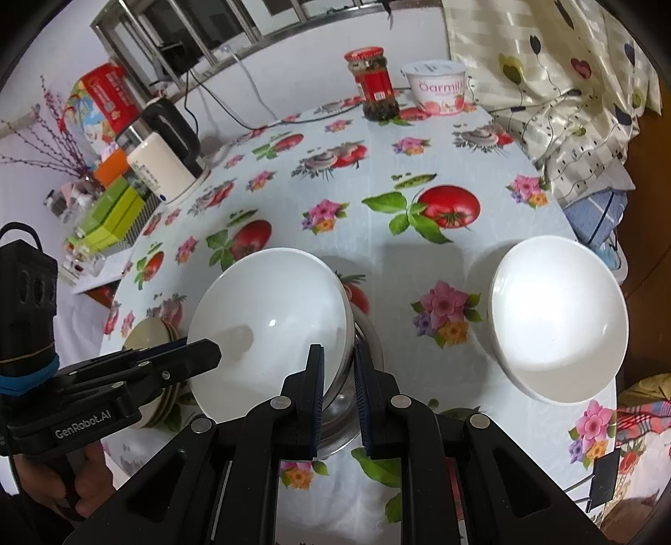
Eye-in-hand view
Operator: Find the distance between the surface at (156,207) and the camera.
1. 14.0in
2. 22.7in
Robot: 2. 22.7in
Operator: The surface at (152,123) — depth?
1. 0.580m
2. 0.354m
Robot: 2. 0.354m
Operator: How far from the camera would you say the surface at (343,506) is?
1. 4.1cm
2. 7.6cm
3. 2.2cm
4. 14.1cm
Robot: 4. 14.1cm
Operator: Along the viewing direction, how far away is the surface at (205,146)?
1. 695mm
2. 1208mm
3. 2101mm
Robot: 1. 695mm
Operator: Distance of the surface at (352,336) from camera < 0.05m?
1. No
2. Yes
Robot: 1. No
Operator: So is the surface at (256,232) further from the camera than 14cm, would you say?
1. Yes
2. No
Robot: 1. Yes
